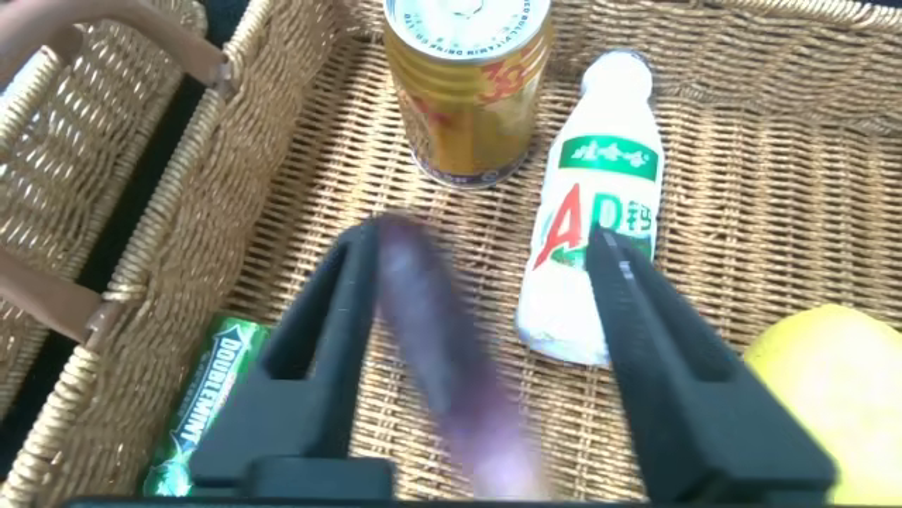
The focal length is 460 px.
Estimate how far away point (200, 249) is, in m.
0.184
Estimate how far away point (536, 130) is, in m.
0.248
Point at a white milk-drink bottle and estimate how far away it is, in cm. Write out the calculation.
Location: (606, 155)
Opposite edges: (542, 194), (656, 218)
Span in the image = √((656 − 542)² + (218 − 194)²) = 116 px
True span ≈ 4.8 cm
Distance from the camera = focal length × true span / span in the image = 460 × 4.8 / 116 = 19.0 cm
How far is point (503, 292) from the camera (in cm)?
22.2
